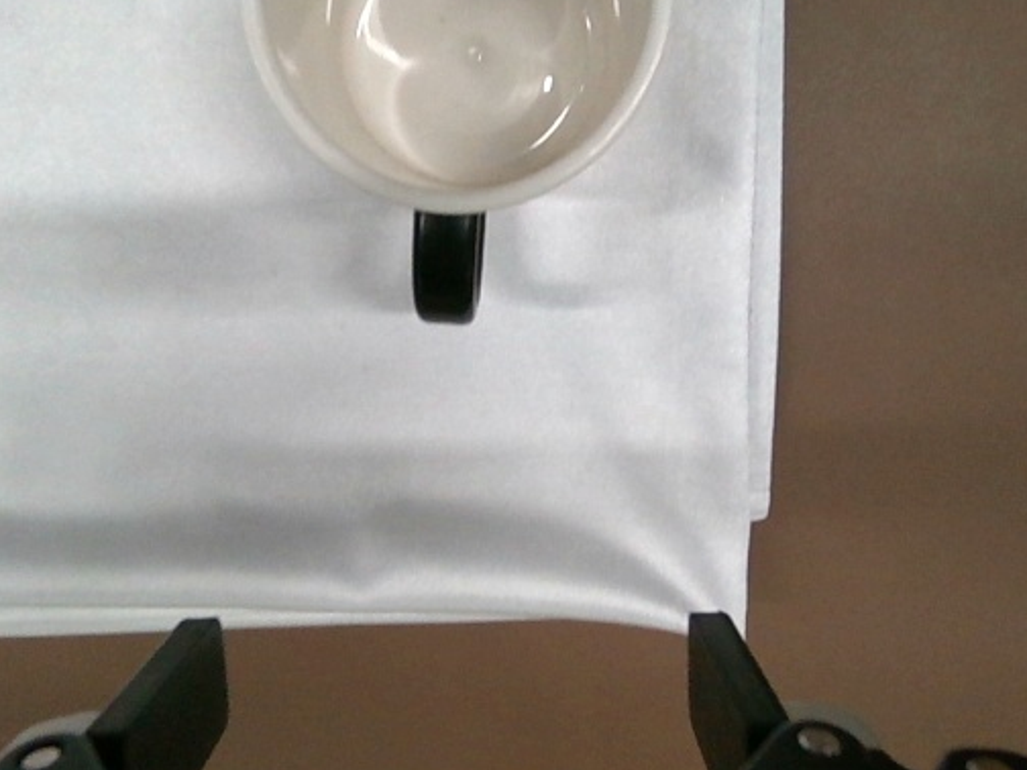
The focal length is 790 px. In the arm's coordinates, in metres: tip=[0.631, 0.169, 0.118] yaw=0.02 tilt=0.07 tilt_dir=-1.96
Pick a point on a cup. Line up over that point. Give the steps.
Cup: pixel (457, 5)
Where the gripper would land: (483, 457)
Gap right in the image ≈ -0.006 m
Gap up in the image ≈ 0.148 m
Image right, in the arm's axes = (cos(yaw), sin(yaw)) = (cos(0.02), sin(0.02)) = (1.000, 0.020)
Image up, in the arm's axes = (-sin(yaw), cos(yaw)) = (-0.020, 1.000)
Move = gap right * image right + gap up * image up = -0.006 * (1.000, 0.020) + 0.148 * (-0.020, 1.000) = (-0.009, 0.148) m
Target = tip + move = (0.631, 0.169) + (-0.009, 0.148) = (0.622, 0.317) m
Distance to move = sqrt((-0.009)^2 + 0.148^2) = 0.148 m
Lined up to begin with (within 0.02 m)? 0.148 >= 0.02, so no
